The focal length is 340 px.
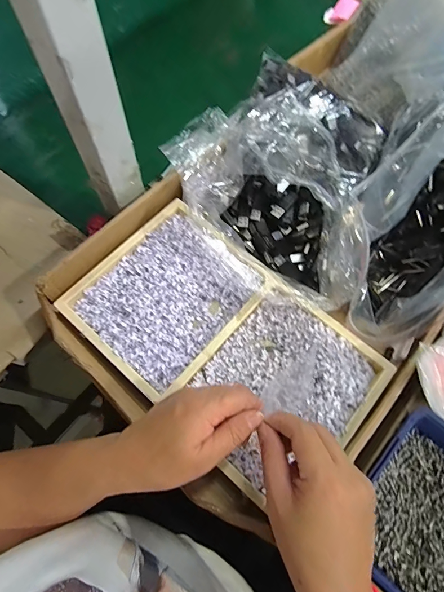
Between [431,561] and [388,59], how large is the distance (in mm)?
560

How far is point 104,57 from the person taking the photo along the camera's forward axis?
27.0 centimetres

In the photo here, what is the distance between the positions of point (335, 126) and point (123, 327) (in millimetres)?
365

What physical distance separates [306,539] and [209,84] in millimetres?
639

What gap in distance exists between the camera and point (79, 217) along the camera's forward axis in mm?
497

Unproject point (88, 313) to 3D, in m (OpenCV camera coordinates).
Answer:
(-0.148, 0.020, 0.381)

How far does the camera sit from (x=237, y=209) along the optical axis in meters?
0.432

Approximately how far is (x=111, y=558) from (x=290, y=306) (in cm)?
28.1

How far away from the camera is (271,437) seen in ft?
0.858

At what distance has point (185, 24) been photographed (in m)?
0.648

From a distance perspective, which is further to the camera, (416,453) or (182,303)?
(182,303)

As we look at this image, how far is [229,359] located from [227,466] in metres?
0.105

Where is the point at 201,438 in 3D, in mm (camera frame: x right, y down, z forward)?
(-15, 104, 249)

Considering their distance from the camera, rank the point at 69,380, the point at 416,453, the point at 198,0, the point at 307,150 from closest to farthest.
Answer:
1. the point at 416,453
2. the point at 307,150
3. the point at 198,0
4. the point at 69,380

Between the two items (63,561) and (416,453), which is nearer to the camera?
(63,561)

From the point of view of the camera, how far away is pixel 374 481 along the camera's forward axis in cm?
30.9

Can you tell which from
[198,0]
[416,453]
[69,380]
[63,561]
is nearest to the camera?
[63,561]

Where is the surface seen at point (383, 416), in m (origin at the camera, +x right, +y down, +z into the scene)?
(0.151, 0.112, 0.319)

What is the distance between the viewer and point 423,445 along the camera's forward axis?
0.319 meters

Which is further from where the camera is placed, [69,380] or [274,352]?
[69,380]

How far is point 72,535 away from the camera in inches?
10.39

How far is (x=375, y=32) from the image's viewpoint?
1.450 ft

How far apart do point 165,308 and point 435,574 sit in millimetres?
336
